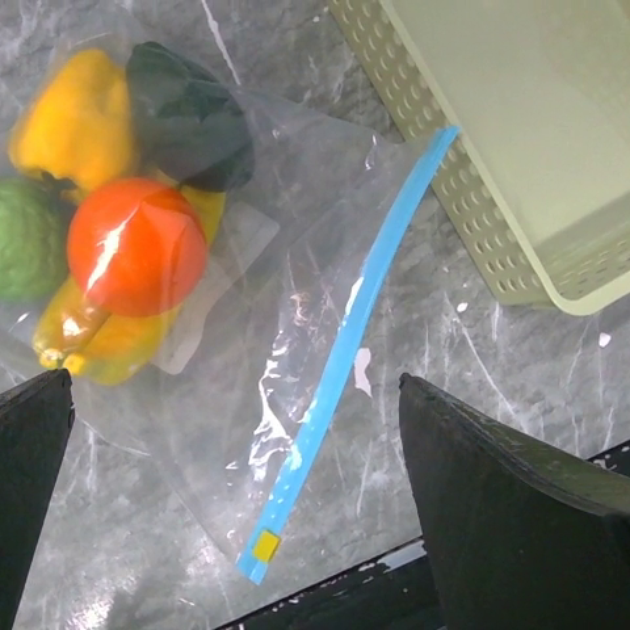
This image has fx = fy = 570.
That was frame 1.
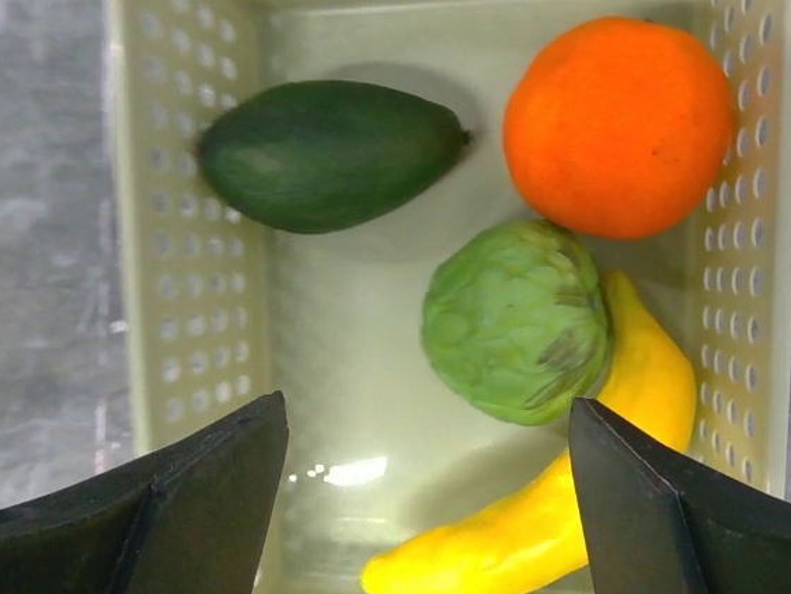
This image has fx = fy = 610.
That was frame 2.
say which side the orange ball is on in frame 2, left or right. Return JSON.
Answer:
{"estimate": "right"}
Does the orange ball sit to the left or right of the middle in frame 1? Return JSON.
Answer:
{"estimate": "left"}
